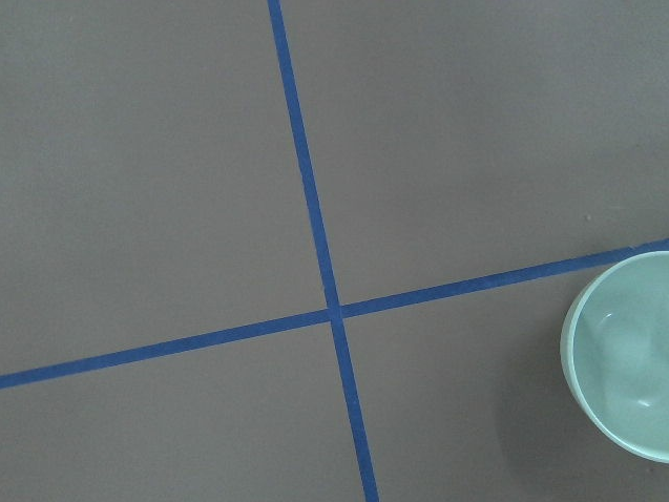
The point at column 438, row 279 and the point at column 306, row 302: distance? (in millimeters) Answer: 104
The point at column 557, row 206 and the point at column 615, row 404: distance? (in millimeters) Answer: 153
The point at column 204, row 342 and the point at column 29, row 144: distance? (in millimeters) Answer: 216
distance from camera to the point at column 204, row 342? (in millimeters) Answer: 376
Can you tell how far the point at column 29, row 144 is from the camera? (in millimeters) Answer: 396
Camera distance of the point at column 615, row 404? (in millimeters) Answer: 355
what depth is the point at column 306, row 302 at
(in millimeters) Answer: 377
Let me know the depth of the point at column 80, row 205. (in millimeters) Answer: 390
